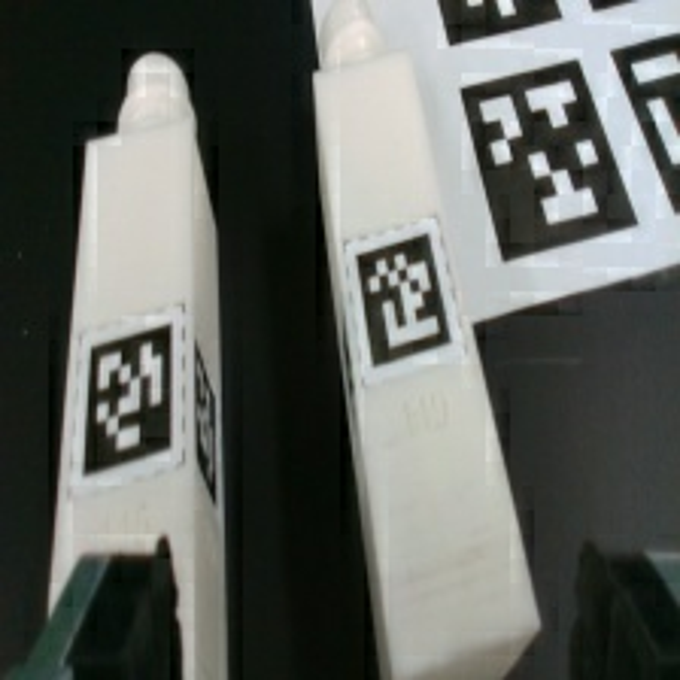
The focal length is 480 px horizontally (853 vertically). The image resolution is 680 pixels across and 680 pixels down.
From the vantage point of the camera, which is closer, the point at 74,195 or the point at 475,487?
the point at 475,487

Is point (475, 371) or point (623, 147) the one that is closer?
point (475, 371)

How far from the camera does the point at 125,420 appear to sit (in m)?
0.112

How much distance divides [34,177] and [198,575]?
12.7cm

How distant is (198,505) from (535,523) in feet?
0.291

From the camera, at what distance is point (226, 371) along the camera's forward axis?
14.9 centimetres

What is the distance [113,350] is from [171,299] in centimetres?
1.5

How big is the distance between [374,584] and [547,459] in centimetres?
6.0

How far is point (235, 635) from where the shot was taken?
0.125m

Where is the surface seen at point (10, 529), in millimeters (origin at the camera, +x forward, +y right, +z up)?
(136, -95, -31)

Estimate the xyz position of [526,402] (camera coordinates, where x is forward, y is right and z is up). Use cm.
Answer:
(14.3, 5.4, -1.1)

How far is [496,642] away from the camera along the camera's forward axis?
96 mm

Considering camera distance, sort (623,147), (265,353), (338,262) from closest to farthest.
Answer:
(338,262), (265,353), (623,147)

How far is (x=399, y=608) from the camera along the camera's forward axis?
98mm

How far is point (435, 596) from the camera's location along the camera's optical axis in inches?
3.85

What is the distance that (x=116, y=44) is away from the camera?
0.653 feet

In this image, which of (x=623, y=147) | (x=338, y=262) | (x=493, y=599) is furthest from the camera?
(x=623, y=147)

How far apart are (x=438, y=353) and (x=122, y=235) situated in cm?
8.5

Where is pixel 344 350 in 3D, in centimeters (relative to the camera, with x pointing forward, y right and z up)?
(13.1, 0.0, -0.2)

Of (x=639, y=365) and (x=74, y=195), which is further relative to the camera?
(x=74, y=195)

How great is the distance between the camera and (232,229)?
6.57 inches

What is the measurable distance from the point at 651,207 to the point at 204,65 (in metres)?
0.167

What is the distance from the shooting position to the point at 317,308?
0.156 meters
